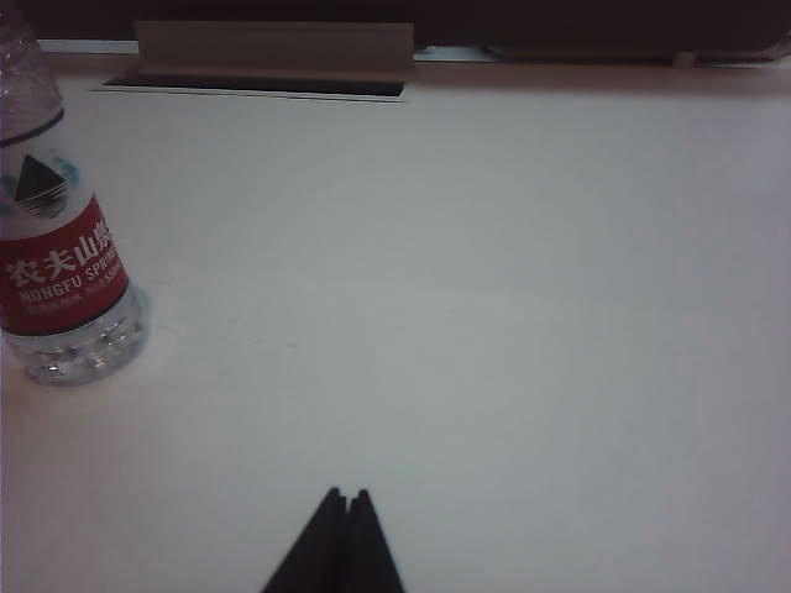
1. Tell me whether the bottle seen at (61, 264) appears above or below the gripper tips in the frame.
The bottle seen at (61, 264) appears above the gripper tips in the frame.
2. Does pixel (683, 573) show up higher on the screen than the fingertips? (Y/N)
N.
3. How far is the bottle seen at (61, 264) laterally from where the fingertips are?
About 0.149 meters left.
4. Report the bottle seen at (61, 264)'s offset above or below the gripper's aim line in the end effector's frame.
Go 0.041 meters down.
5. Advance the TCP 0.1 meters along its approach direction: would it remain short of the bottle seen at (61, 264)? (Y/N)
Y
